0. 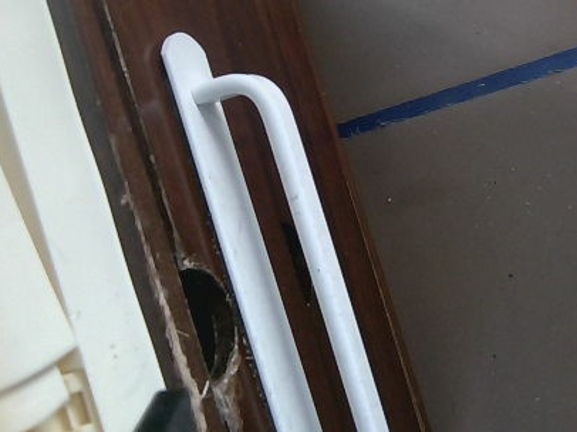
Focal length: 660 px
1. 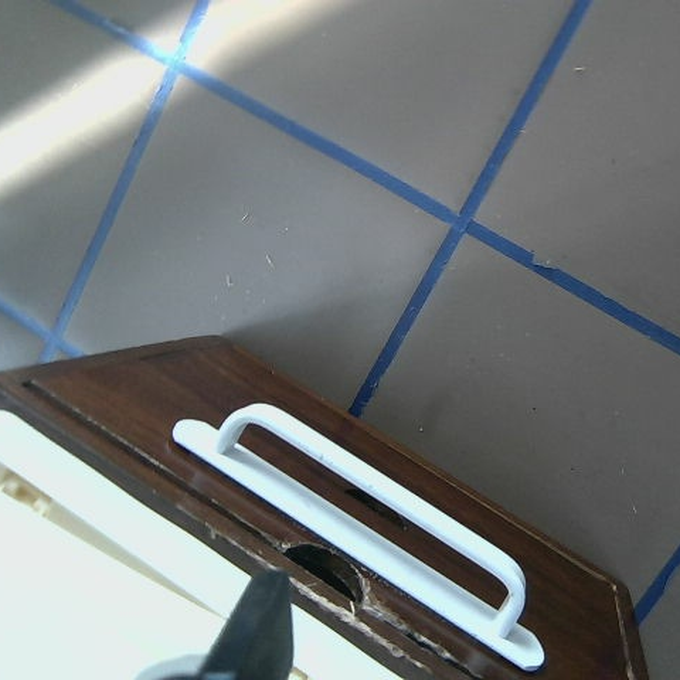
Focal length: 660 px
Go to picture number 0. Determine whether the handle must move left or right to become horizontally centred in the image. Right
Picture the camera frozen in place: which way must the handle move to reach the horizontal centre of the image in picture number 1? Left
